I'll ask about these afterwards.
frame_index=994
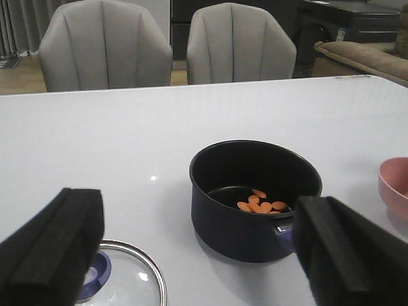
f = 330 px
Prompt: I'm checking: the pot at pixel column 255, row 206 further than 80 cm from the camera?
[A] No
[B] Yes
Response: A

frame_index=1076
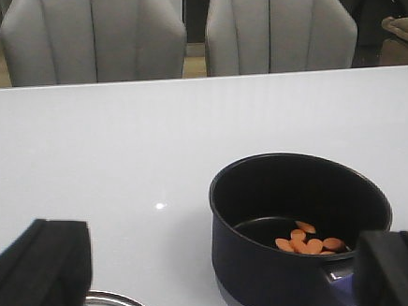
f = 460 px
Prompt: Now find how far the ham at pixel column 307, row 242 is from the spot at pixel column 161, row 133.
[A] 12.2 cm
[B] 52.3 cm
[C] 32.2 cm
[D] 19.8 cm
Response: C

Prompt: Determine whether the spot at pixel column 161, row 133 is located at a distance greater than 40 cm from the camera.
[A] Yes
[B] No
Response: A

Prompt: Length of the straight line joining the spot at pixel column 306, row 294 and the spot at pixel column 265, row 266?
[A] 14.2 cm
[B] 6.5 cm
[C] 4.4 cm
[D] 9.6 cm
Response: C

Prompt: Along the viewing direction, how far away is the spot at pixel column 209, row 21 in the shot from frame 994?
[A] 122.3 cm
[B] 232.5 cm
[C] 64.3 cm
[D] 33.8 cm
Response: A

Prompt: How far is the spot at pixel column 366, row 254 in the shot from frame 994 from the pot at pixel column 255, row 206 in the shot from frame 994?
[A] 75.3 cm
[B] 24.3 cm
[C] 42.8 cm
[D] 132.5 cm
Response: C

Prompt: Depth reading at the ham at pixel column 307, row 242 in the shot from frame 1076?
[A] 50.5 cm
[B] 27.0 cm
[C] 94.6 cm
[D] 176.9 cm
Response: A

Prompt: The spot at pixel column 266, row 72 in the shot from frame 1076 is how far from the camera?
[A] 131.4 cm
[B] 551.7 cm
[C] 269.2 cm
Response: A

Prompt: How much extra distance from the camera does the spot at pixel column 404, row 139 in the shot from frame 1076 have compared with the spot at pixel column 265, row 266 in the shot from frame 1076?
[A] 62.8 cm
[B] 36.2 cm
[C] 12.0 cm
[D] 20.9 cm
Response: B

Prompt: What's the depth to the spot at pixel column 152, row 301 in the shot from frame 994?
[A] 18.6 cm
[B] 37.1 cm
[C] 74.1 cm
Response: B

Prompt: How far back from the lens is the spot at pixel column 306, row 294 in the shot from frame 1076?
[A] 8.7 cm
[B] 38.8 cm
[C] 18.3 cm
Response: B

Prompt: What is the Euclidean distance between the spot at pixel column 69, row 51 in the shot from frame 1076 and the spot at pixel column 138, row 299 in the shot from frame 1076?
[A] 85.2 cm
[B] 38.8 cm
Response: A

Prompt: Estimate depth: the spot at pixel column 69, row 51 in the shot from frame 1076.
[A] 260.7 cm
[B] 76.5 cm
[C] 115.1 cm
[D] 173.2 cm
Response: C

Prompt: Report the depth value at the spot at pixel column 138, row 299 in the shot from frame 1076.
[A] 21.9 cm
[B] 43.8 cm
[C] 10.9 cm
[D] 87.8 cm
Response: B

